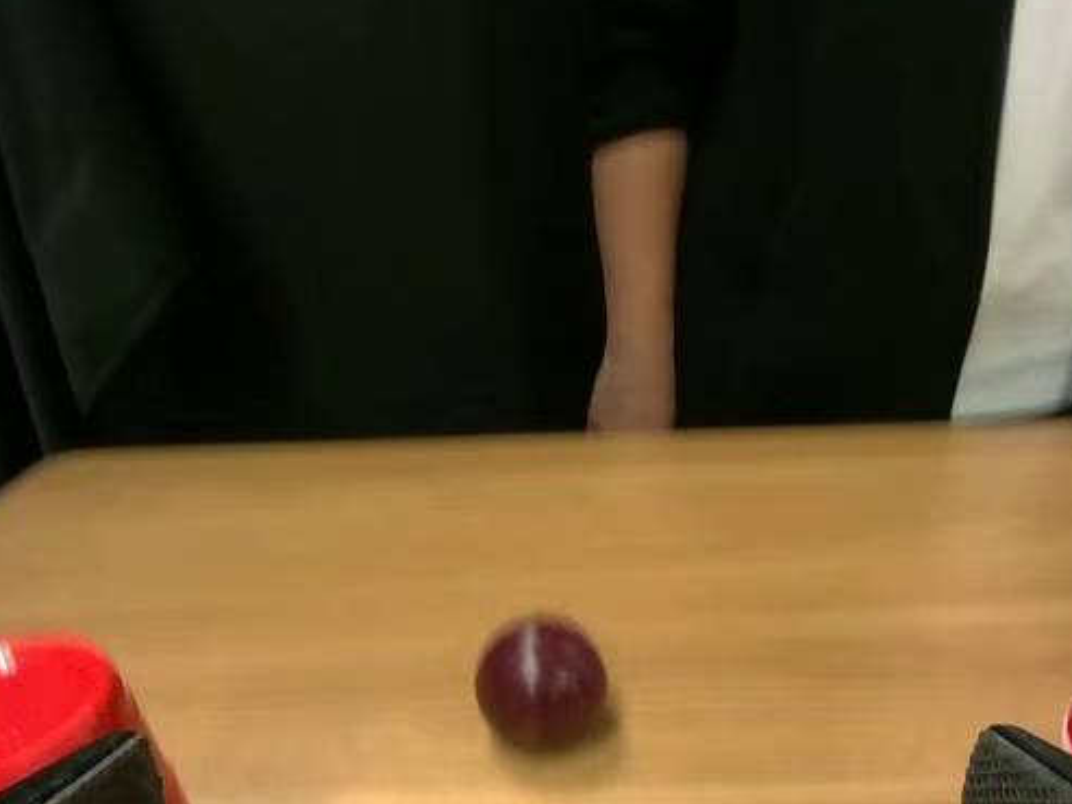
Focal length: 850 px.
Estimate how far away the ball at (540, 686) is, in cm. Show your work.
True span ~ 5.2 cm
Edges: (482, 716), (601, 657)
Apparent span = sqrt((601 - 482)**2 + (716 - 657)**2) = 133 px
Distance = focal length * true span / apparent span = 850 * 5.2 / 133 = 33.2 cm
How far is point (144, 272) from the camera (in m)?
0.647
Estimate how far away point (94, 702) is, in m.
0.206
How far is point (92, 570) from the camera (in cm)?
48.3
